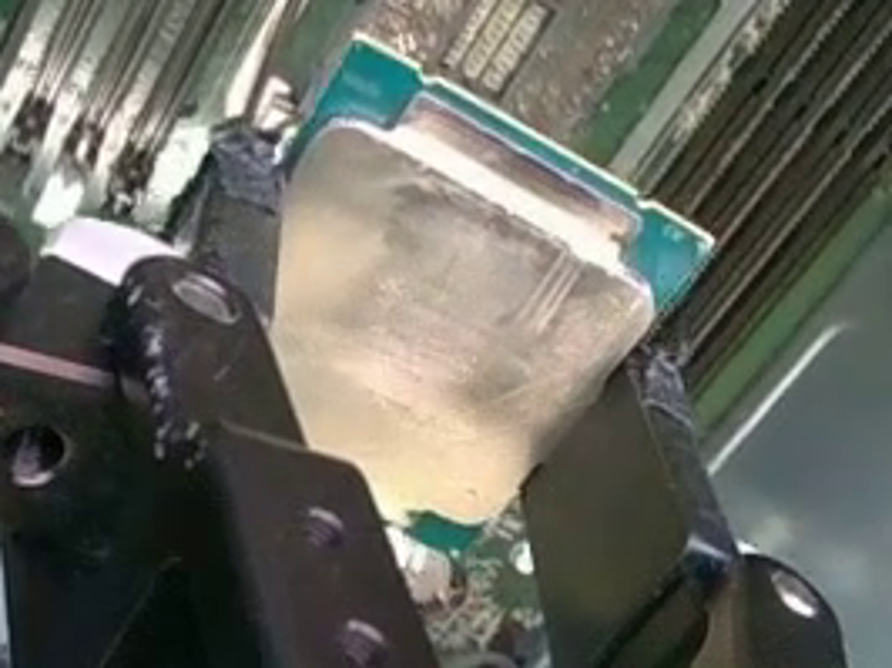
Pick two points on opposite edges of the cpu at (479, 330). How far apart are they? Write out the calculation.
Real span ≈ 4.0 cm
Edges: (284, 207), (587, 398)
Span in pixels = √((587 - 284)² + (398 - 207)²) = 358 px
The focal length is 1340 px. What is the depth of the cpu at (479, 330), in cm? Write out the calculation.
Depth = focal length × real span / span in pixels = 1340 × 4.0 / 358 = 15.0 cm
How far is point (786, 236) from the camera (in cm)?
26.6
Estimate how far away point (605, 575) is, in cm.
13.8
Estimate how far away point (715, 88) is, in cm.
24.6
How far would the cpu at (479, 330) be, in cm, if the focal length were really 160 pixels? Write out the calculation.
Depth = focal length × real span / span in pixels = 160 × 4.0 / 358 = 1.8 cm
